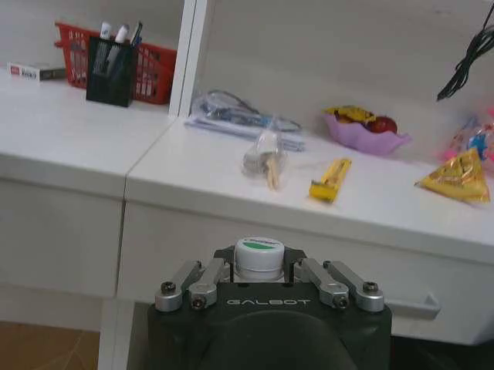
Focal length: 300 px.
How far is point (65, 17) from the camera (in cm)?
71.5
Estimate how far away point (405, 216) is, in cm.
36.1
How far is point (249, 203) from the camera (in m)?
0.30
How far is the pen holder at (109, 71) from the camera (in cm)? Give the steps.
True size ~ 10.3 cm
Opposite edges: (107, 102), (113, 41)
Apparent size = sqrt((113 - 107)**2 + (102 - 41)**2) = 61 px
Distance from the camera = focal length * true size / apparent size = 300 * 10.3 / 61 = 50.7 cm
